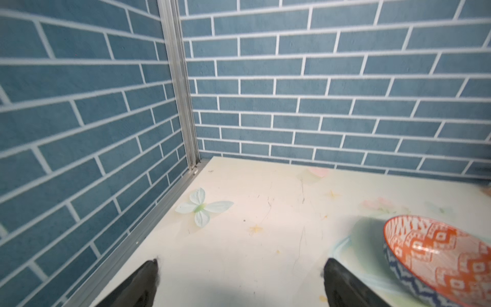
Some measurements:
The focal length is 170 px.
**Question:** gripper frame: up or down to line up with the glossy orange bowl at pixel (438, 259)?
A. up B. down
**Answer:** B

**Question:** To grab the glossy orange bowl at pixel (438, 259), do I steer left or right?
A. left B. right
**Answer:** B

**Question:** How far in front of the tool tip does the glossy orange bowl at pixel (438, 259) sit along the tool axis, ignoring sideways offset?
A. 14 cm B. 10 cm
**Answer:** B

